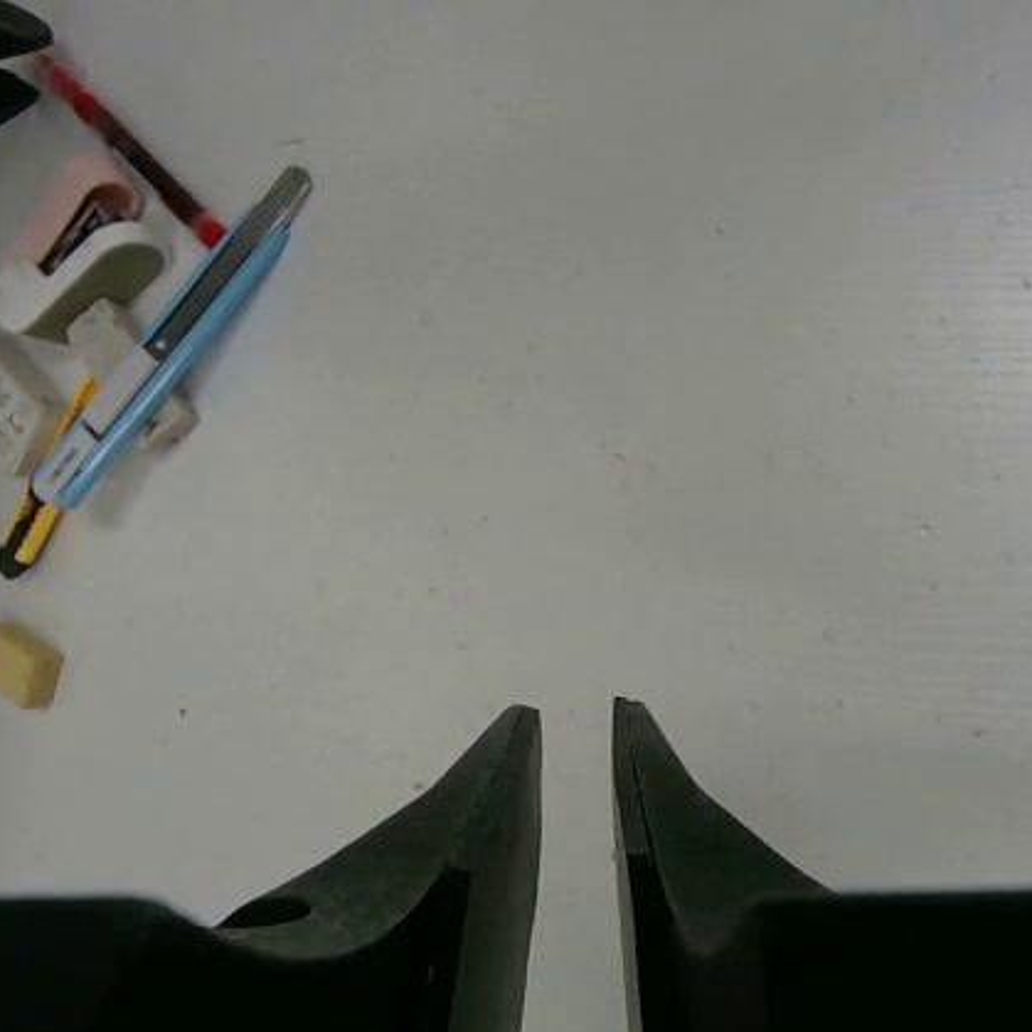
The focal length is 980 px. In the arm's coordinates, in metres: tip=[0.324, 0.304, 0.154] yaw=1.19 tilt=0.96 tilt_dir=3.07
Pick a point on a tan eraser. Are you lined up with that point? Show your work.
Tan eraser: at (18, 663)
Going straight down, the gripper lands at: (781, 677)
Gap right in the image ≈ -0.289 m
Gap up in the image ≈ 0.002 m
Image right, in the arm's axes = (cos(yaw), sin(yaw)) = (cos(1.19), sin(1.19)) = (0.372, 0.928)
Image up, in the arm's axes = (-sin(yaw), cos(yaw)) = (-0.928, 0.372)
Move = gap right × image right + gap up × image up = -0.289 × (0.372, 0.928) + 0.002 × (-0.928, 0.372) = (-0.109, -0.267) m
New position = tip + move = (0.324, 0.304) + (-0.109, -0.267) = (0.215, 0.037) m
Distance to move = √((-0.109)² + (-0.267)²) = 0.288 m
Lined up (within 0.02 m)? 0.288 ≥ 0.02, so no
